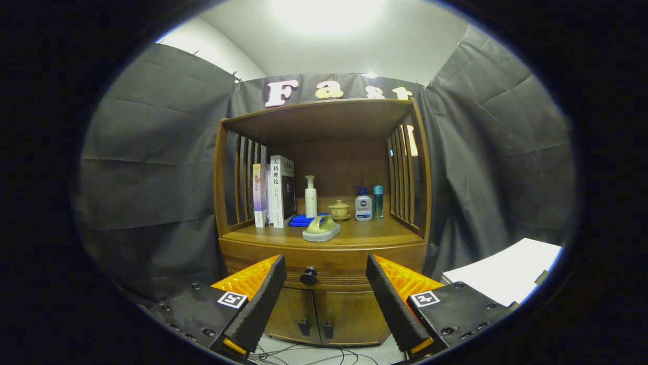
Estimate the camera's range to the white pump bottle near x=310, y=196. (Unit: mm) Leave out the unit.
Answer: 615
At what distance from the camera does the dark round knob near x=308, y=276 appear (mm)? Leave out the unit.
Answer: 314
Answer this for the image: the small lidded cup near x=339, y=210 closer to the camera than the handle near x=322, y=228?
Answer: no
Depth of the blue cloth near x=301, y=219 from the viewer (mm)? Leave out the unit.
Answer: 554
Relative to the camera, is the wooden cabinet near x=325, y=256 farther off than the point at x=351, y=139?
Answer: no
